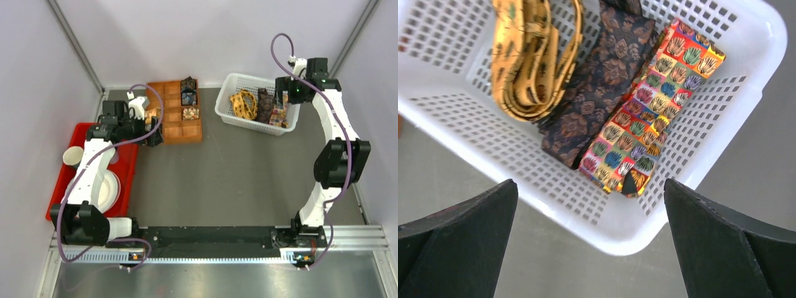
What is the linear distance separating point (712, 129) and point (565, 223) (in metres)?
0.17

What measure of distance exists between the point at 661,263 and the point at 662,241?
3.3cm

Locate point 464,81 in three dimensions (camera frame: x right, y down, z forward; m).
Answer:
(-0.187, -0.098, 0.341)

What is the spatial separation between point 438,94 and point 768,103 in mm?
416

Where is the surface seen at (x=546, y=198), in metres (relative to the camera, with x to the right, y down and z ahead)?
(-0.051, 0.048, 0.247)

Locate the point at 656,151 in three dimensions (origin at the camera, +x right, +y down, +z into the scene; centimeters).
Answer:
(6.9, 0.1, 28.3)

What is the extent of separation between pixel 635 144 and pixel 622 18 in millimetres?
136

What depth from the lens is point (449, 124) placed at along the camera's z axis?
263mm

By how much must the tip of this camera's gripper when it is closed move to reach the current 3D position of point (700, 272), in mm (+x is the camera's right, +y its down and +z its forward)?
(47, 30, -50)

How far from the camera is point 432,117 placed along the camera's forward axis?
259 millimetres

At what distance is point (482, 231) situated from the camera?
10.2 cm

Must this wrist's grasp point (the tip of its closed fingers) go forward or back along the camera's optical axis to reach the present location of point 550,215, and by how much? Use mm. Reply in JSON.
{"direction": "forward", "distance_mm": 92}

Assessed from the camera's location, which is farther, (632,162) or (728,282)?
(632,162)

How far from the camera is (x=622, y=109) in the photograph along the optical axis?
29.0cm

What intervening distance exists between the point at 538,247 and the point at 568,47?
28.6 centimetres

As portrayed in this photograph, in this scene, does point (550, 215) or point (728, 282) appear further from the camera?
point (550, 215)

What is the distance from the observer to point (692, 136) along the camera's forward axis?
247mm

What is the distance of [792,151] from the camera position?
0.31 m

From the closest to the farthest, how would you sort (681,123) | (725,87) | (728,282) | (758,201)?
(728,282) → (725,87) → (681,123) → (758,201)

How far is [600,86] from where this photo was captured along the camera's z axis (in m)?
0.30

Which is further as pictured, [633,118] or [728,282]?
[633,118]

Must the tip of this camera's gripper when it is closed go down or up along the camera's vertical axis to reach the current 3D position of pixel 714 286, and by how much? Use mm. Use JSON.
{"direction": "down", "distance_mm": 30}

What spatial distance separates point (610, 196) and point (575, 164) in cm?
5.7

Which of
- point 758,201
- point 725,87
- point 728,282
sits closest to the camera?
point 728,282

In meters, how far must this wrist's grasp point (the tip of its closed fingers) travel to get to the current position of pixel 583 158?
0.14

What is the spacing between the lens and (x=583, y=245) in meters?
0.35

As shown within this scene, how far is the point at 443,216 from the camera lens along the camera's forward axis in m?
0.09
